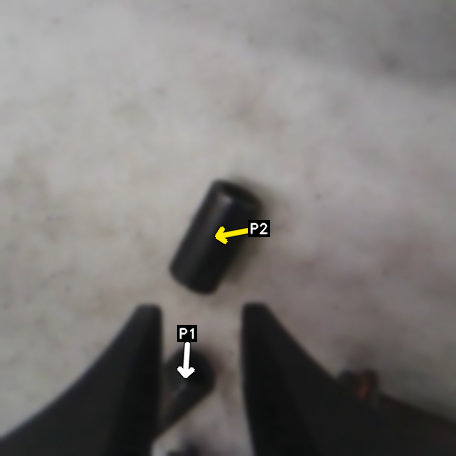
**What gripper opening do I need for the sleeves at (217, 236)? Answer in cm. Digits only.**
1.7

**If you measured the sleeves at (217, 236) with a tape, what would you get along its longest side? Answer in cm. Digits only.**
3.7

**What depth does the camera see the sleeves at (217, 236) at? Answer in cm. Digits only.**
14.2

